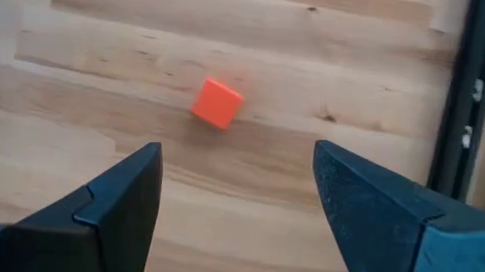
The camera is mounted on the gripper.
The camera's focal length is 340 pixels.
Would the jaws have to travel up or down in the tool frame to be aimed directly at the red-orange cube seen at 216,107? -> down
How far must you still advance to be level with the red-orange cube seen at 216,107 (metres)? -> around 0.139 meters
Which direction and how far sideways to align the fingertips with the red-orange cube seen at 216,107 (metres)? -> left by 0.006 meters
